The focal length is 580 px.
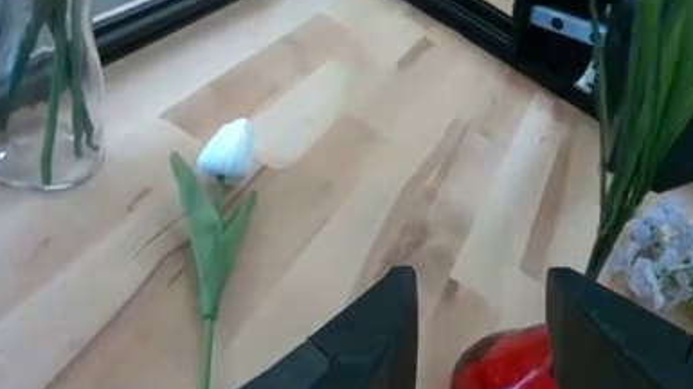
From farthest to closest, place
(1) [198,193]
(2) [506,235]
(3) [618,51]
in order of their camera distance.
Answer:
(2) [506,235]
(1) [198,193]
(3) [618,51]

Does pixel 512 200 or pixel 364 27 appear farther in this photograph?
pixel 364 27

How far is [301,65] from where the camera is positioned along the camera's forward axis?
1.612 ft

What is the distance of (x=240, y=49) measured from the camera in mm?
479

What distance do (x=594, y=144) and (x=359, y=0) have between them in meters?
0.287

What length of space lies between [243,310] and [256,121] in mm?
155

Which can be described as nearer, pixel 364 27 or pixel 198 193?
pixel 198 193

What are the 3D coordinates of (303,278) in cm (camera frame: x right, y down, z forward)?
(-2.4, 4.9, 35.2)

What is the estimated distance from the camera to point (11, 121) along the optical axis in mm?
313

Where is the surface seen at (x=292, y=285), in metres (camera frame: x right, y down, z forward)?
(-0.030, 0.053, 0.347)

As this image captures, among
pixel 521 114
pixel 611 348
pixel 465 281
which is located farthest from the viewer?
pixel 521 114

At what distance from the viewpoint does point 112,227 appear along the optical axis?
1.101ft

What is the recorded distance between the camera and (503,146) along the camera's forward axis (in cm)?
51.6

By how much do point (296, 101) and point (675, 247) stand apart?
12.57 inches

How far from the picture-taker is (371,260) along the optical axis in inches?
14.90

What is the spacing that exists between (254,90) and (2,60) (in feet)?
0.596

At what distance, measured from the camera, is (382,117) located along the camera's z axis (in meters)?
0.482

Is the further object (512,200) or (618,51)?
(512,200)

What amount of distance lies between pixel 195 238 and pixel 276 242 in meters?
0.051

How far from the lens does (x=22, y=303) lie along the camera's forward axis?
0.964 ft

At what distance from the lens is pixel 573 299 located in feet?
0.283

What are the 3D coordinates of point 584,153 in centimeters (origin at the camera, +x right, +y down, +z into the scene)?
(23.7, -4.0, 55.4)

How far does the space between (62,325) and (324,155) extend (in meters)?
0.200
